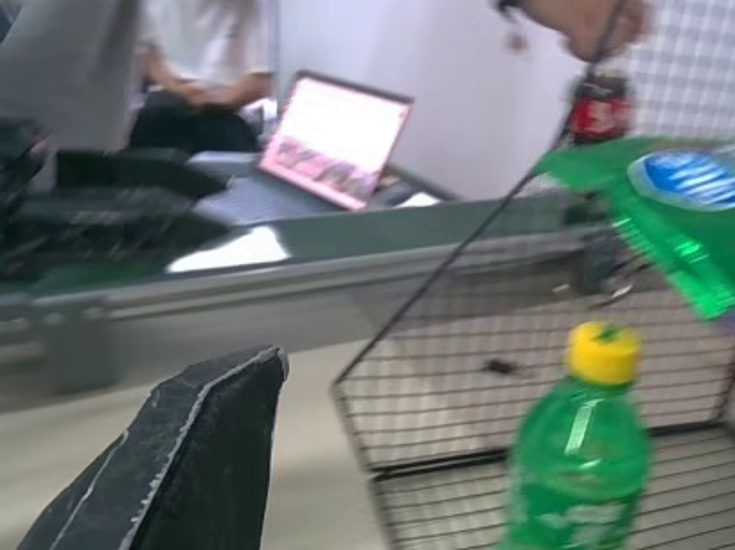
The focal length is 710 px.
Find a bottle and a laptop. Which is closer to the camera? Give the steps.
Bottle: pixel (583, 441), depth ≈ 31.0 cm
Laptop: pixel (327, 153), depth ≈ 120.3 cm
Comparison: 31.0 < 120.3
Closer to the camera: bottle
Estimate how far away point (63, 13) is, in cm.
60.3
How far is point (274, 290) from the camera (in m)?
0.545
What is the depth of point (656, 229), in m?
0.269
